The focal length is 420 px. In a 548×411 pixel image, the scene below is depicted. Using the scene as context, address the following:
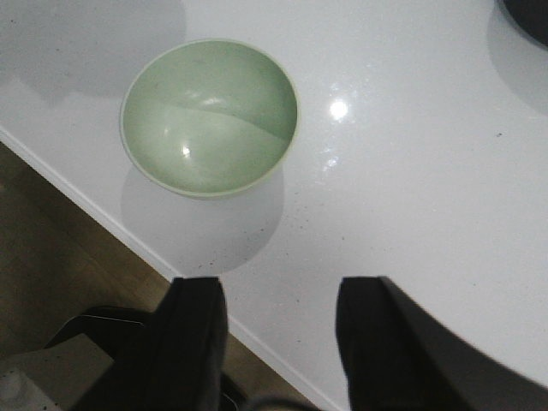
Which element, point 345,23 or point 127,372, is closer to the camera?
point 127,372

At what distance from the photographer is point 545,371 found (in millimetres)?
307

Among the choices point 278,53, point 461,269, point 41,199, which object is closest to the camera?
point 461,269

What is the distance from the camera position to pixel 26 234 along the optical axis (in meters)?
1.205

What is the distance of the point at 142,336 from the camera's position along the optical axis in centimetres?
8.8

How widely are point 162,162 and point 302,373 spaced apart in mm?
192

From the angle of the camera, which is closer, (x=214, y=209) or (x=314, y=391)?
(x=314, y=391)

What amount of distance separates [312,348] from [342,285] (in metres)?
0.225

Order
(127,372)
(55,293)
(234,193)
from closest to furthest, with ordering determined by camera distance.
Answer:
(127,372) → (234,193) → (55,293)

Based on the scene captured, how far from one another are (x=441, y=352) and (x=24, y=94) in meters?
0.423

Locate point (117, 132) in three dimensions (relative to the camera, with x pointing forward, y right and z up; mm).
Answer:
(377, -136, 56)

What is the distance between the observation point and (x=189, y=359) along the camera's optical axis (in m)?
0.081

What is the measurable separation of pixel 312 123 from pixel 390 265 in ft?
0.462

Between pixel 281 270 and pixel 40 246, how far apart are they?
3.555ft

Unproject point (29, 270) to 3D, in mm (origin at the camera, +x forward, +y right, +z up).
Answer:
(1171, -665, -205)

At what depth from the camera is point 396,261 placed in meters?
0.336

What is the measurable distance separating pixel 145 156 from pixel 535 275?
12.37 inches

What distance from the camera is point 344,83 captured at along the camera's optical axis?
39.4 centimetres

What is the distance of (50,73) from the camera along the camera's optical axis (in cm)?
39.9

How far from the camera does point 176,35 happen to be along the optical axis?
1.357 ft

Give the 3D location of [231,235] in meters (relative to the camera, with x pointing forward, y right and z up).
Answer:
(0.344, -0.032, -0.033)

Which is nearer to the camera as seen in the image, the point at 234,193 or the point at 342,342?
the point at 342,342

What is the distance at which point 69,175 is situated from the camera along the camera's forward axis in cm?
36.3
